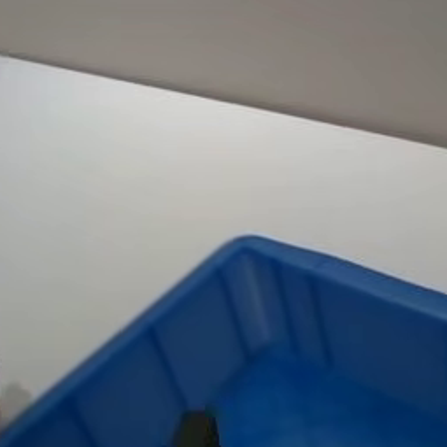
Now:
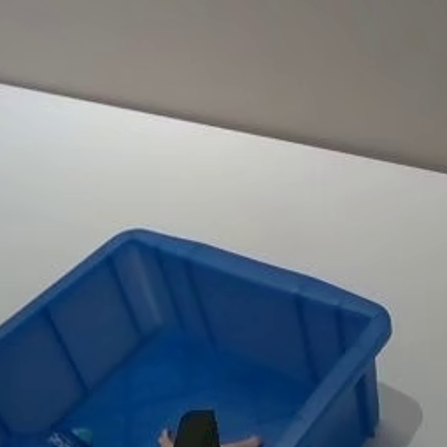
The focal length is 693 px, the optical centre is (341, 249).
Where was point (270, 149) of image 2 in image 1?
[374, 146]
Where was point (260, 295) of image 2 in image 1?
[401, 319]
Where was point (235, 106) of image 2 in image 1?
[334, 97]
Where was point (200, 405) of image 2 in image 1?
[322, 443]
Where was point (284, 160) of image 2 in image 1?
[391, 158]
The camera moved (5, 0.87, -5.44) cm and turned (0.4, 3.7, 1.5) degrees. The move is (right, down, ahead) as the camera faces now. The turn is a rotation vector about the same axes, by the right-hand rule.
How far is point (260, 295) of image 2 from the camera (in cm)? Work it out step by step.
Match in image 1: (401, 319)
Lens distortion: small
Without the rotation = (401, 319) rotated by (-0.4, -3.7, -1.5) degrees = (358, 323)
Disparity in x = 358 − 260 = 98 px
Pixels from centre = 358 − 341 = 17 px
Depth = (focal length × move right − pixels from centre × move ahead) / disparity = (693 × 5 − 17 × (-5.44)) / 98 = (3465 − (-92.48)) / 98 = 3557.48 / 98 = 36.3 cm
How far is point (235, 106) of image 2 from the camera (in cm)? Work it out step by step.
Match in image 1: (334, 97)
Lens distortion: small
Without the rotation = (334, 97) rotated by (-0.4, -3.7, -1.5) degrees = (285, 102)
Disparity in x = 285 − 235 = 50 px
Pixels from centre = 285 − 341 = -56 px
Depth = (focal length × move right − pixels from centre × move ahead) / disparity = (693 × 5 − (-56) × (-5.44)) / 50 = (3465 − 304.64) / 50 = 3160.36 / 50 = 63.2 cm
